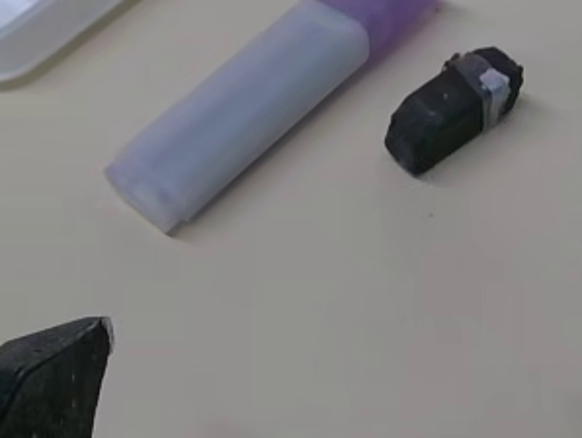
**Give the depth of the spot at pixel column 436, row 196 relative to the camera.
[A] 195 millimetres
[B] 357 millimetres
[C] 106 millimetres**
A

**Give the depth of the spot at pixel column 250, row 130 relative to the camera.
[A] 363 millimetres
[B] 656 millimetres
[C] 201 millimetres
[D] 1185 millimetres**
C

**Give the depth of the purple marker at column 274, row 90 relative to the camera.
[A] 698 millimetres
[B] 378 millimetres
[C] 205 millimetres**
C

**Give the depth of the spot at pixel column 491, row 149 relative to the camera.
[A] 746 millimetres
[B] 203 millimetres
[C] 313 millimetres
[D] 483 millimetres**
B

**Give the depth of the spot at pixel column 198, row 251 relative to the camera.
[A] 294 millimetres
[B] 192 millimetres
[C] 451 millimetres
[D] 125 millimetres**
B

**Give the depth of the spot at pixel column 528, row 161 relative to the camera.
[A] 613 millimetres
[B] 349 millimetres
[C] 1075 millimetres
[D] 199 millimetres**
D

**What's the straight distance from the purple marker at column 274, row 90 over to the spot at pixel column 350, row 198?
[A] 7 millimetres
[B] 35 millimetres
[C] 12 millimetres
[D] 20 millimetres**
B

